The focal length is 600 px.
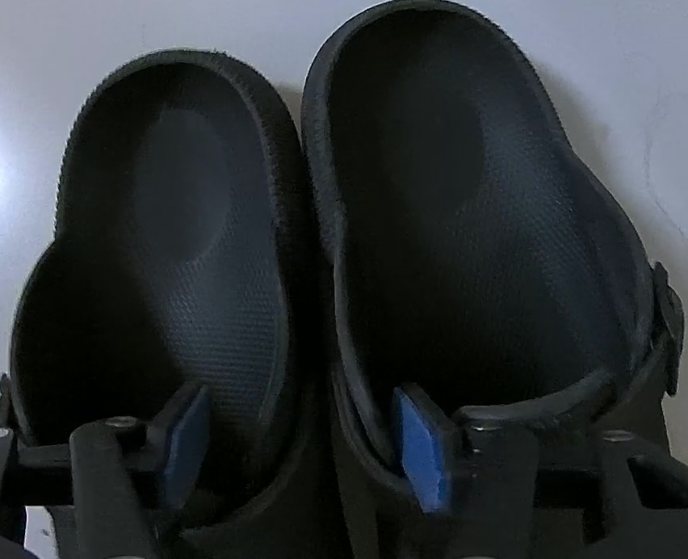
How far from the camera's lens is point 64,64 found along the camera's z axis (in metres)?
0.269

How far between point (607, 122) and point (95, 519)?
265 millimetres

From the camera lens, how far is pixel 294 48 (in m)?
0.261

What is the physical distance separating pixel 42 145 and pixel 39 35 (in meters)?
0.064

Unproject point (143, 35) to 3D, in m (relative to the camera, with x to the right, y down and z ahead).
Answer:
(-0.099, -0.121, 0.267)

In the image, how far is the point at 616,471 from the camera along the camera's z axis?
0.080 m

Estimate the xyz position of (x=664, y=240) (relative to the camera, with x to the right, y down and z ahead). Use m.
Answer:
(0.151, -0.017, 0.252)

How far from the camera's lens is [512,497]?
0.246 feet

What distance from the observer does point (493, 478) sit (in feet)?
0.263

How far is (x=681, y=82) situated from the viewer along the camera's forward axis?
254mm

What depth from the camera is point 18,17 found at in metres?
0.271

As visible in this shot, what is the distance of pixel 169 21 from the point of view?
26.7cm

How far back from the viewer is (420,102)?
0.597 feet

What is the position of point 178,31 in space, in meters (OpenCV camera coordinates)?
(-0.080, -0.121, 0.266)
